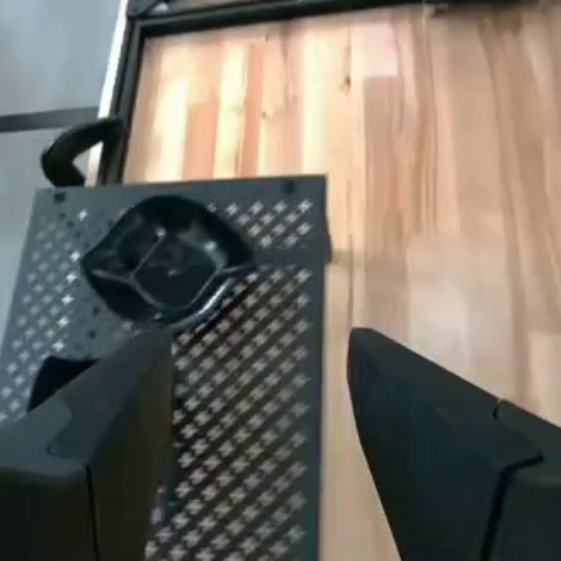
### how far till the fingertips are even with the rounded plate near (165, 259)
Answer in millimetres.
223

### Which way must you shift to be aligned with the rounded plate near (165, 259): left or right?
left

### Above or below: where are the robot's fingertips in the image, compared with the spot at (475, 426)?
above

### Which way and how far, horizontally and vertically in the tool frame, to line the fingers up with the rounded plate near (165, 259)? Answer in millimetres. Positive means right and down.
[-44, 61]

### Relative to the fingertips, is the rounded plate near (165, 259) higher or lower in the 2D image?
higher

